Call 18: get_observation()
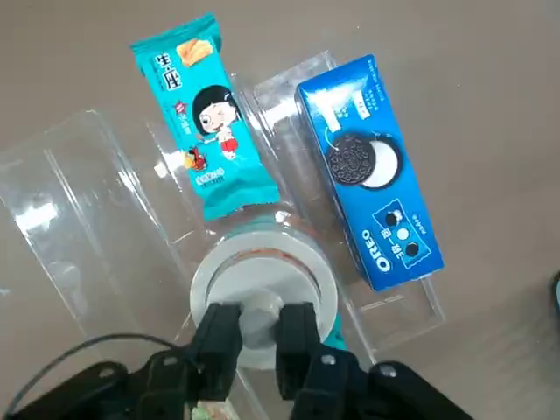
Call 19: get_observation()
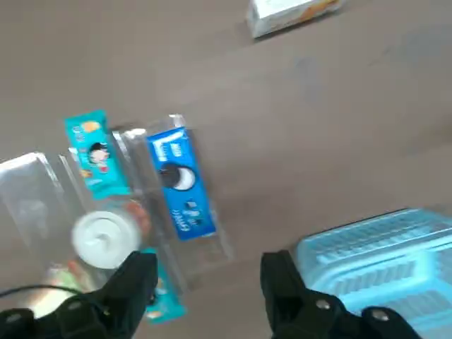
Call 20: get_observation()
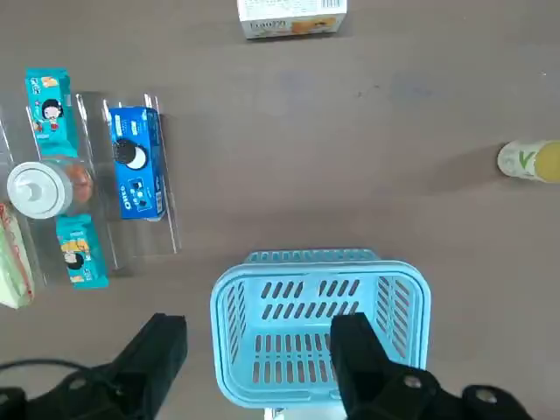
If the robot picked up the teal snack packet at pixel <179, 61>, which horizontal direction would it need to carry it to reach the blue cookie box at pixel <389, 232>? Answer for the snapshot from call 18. Right
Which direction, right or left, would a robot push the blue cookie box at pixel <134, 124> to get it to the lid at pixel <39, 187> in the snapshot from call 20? Left
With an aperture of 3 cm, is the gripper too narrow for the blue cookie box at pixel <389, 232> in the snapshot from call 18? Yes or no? Yes
